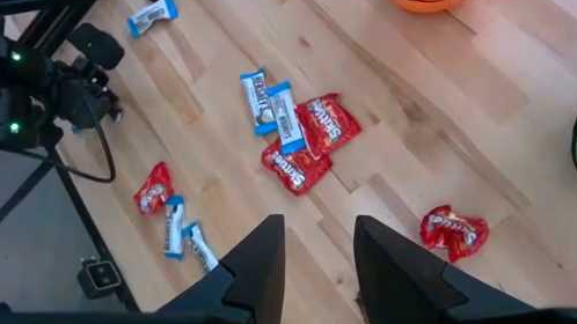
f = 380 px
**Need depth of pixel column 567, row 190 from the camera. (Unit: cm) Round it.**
38

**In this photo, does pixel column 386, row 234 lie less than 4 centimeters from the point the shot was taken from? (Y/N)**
N.

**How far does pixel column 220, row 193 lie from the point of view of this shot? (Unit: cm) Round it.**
54

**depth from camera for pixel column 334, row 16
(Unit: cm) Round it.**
50

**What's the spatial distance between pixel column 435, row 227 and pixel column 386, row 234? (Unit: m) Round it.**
0.34

